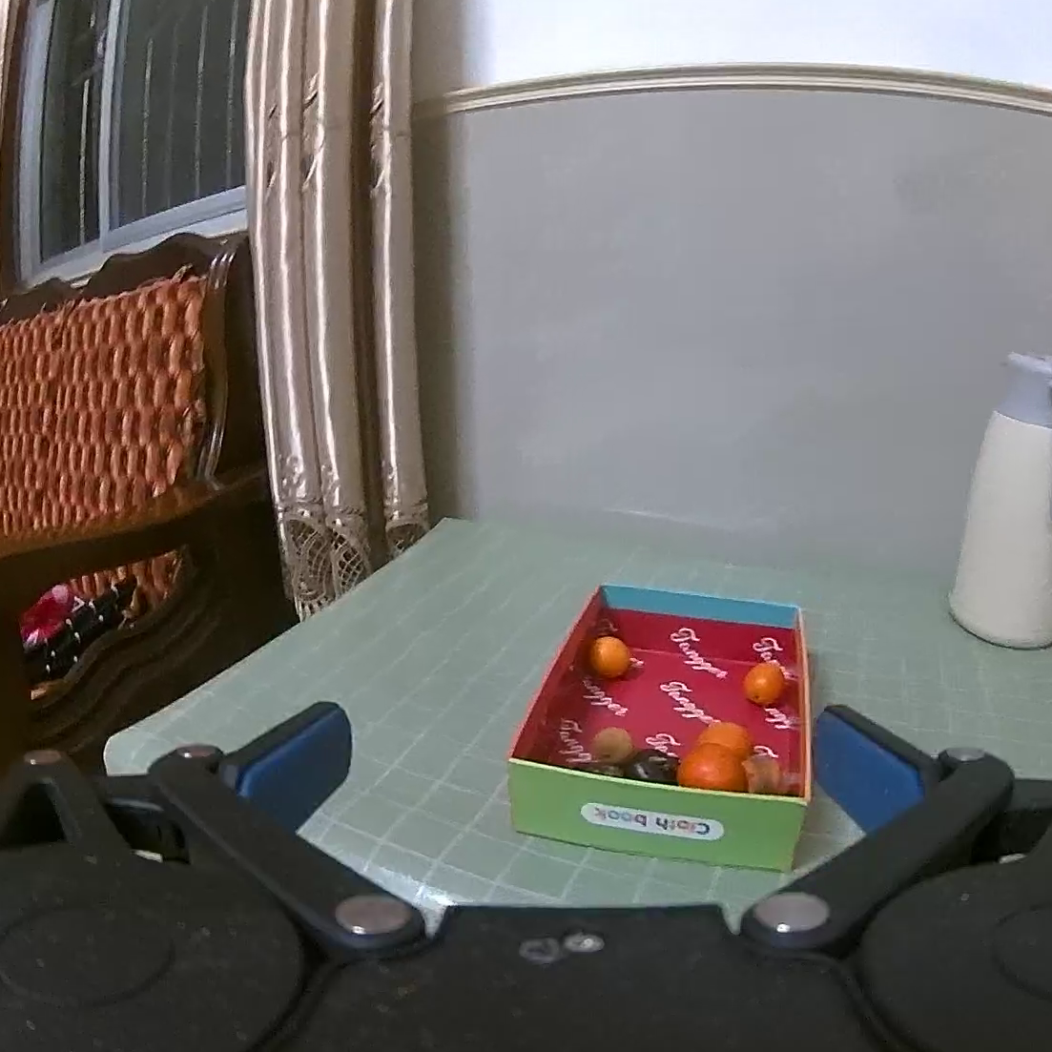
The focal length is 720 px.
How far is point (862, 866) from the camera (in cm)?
6.6
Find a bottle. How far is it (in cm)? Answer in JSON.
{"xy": [1023, 529], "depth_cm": 52.6}
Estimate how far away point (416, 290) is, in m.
0.83
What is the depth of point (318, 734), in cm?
11.7
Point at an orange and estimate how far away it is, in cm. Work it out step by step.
Location: (711, 767)
Opposite edges: (680, 763), (745, 770)
Size in the image = sqrt((745 - 680)^2 + (770 - 763)^2) = 65 px
True size ≈ 3.6 cm
Depth = focal length * true size / size in the image = 720 * 3.6 / 65 = 39.9 cm
